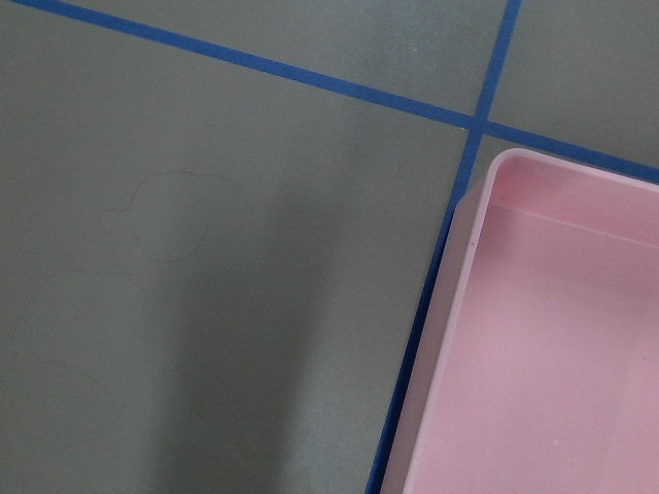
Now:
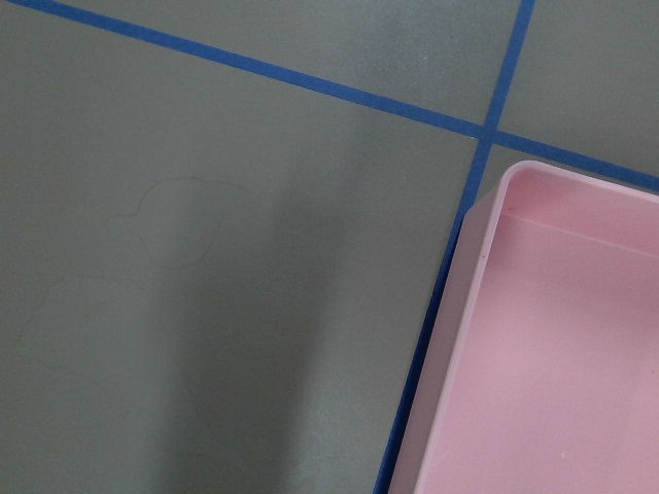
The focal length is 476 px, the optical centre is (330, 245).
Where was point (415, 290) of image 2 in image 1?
[407, 282]
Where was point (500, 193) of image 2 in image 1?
[489, 183]
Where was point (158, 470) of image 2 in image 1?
[153, 464]
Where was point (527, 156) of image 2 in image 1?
[516, 146]
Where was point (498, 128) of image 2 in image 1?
[489, 118]
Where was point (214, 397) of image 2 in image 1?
[209, 390]
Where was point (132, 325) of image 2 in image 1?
[126, 320]
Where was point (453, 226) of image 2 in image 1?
[445, 218]
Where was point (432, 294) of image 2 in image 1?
[425, 285]
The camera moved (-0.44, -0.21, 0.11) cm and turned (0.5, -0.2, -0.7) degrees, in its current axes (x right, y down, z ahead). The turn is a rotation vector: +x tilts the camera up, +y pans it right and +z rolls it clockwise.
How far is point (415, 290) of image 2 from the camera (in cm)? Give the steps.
Same point in image 1: (407, 282)
Lens distortion: small
With the camera's turn undone = (407, 282) rotated by (-0.5, 0.2, 0.7) degrees = (408, 287)
Disparity in x = 408 - 415 = -7 px, too small to triangulate
Estimated depth ≈ 33.9 cm
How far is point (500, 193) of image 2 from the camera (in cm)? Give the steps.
Same point in image 1: (489, 183)
Lens distortion: small
With the camera's turn undone = (489, 183) rotated by (-0.5, 0.2, 0.7) degrees = (491, 189)
Disparity in x = 491 - 500 = -9 px, too small to triangulate
Estimated depth ≈ 24.2 cm
